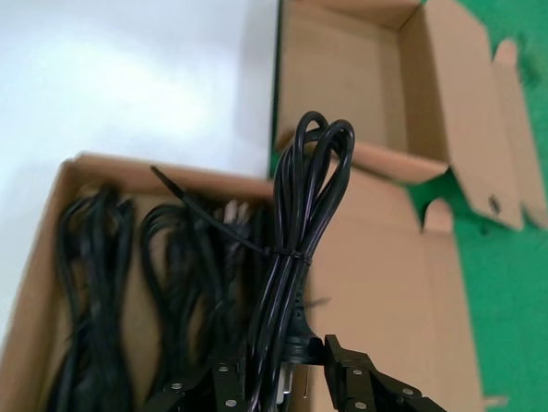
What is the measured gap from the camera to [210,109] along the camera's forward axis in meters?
0.371

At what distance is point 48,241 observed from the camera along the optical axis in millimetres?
251

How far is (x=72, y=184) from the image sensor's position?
0.910ft

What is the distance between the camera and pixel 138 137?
0.336 meters

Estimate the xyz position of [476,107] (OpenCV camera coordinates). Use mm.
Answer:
(264, -128, 474)

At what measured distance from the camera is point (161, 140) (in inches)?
13.46

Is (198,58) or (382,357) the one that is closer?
(382,357)

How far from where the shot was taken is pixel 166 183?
11.32 inches

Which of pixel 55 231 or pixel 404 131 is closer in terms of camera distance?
pixel 55 231

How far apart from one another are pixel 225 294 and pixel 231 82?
8.96 inches

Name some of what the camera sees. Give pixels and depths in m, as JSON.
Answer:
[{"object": "full box", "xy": [41, 292], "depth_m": 0.243}]

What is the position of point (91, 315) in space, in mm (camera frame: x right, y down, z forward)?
(-127, 76, 247)

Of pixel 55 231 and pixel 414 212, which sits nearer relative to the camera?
pixel 55 231

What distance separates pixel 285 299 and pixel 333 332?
0.153m

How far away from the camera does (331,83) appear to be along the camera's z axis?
0.438 m

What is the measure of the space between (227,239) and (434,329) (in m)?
0.233

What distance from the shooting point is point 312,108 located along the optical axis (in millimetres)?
415

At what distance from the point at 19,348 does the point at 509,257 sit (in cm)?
50.4
